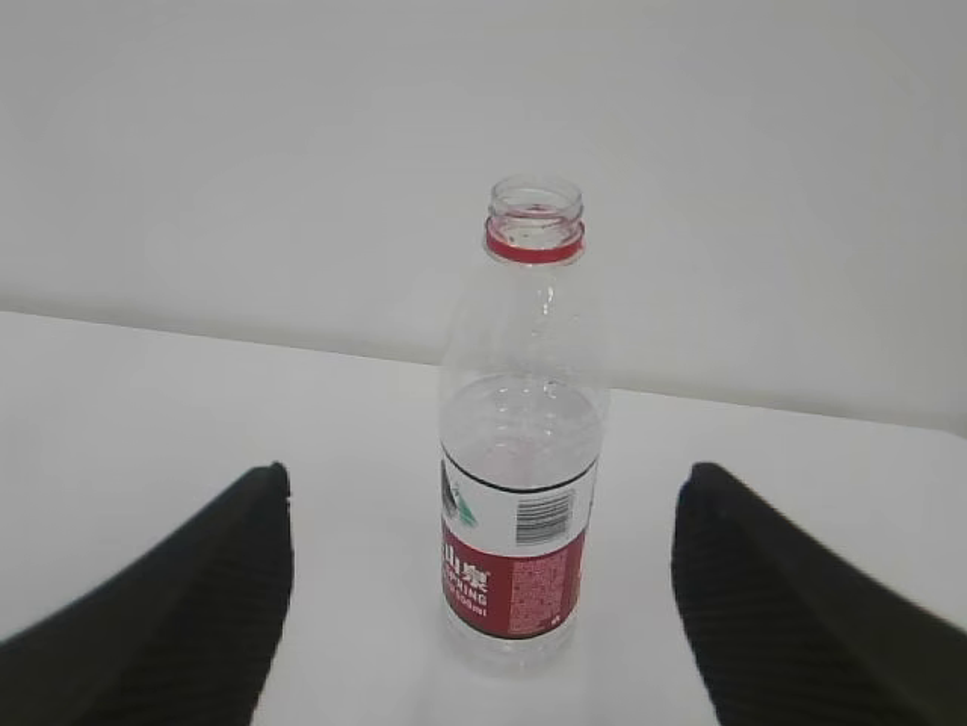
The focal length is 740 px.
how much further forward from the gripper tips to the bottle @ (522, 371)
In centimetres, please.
12.2 cm
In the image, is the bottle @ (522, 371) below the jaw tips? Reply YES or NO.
NO
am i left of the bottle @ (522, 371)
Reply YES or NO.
YES
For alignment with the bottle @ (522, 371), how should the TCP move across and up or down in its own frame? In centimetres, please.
1.6 cm to the right, 4.1 cm down
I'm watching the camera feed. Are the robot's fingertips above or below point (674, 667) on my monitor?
above
